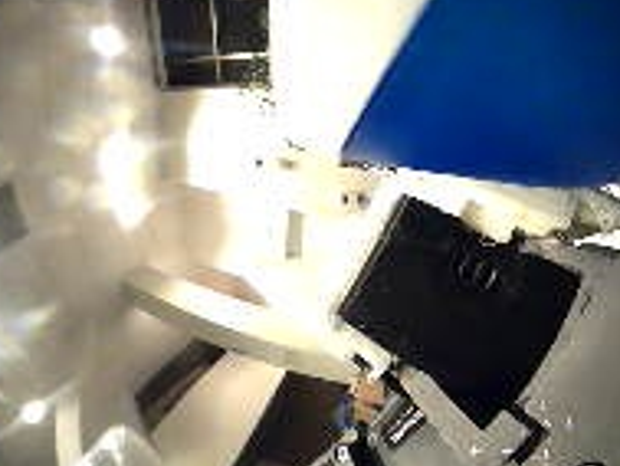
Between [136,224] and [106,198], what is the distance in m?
0.618

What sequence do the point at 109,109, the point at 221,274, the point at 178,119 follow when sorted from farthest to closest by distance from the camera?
1. the point at 221,274
2. the point at 178,119
3. the point at 109,109

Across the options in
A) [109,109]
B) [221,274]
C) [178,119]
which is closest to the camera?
[109,109]

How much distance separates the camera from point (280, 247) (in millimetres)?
3669

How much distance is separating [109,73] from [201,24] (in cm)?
134.6

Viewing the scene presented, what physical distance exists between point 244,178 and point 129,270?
213.8 centimetres

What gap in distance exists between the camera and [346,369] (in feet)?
9.185

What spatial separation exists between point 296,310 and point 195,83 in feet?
11.939

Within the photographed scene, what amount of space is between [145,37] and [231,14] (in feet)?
3.919

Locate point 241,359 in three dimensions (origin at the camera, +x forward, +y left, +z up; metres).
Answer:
(4.089, 1.159, -2.193)

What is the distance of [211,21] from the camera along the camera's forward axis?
234.6 centimetres

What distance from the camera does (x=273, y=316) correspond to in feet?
10.455

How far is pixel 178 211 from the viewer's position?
12.586 feet

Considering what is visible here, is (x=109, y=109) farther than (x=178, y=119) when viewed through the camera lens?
No

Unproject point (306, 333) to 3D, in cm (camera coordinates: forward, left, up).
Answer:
(298.2, 4.2, -120.9)

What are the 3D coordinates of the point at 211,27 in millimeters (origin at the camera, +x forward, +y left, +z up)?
(2393, 1312, 2554)

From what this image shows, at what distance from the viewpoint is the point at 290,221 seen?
3451mm

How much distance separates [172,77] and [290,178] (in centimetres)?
225.6

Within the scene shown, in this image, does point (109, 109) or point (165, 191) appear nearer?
point (109, 109)

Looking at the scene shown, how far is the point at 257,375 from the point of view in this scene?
3863 millimetres

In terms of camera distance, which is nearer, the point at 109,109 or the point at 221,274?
the point at 109,109

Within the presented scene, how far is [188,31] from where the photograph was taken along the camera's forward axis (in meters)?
2.436

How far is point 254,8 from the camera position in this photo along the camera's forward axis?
222.8 cm
